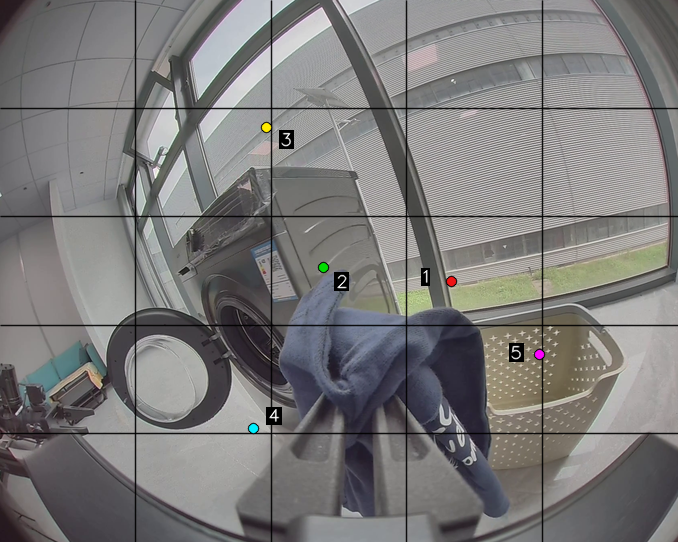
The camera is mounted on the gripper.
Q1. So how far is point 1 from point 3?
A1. 1.432 m

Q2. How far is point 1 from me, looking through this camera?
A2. 0.947 m

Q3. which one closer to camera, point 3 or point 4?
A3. Point 4

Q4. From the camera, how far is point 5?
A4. 0.401 m

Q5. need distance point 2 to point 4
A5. 0.908 m

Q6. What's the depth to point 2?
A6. 0.415 m

